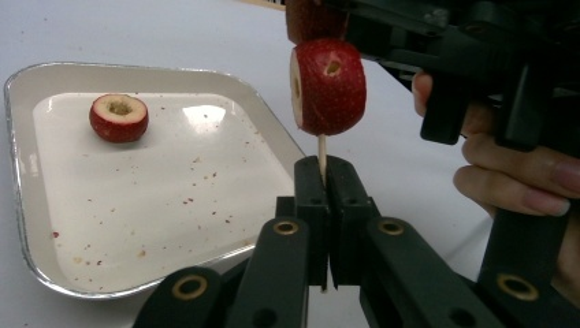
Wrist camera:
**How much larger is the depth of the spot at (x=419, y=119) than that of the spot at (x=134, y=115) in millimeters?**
237mm

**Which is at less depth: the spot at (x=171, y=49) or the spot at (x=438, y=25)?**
the spot at (x=438, y=25)

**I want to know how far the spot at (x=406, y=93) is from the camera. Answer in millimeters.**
460mm

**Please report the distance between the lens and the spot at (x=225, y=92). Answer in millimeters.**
246mm

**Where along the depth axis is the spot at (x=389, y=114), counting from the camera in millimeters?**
374mm

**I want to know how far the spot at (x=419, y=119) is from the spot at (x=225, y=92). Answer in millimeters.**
278mm

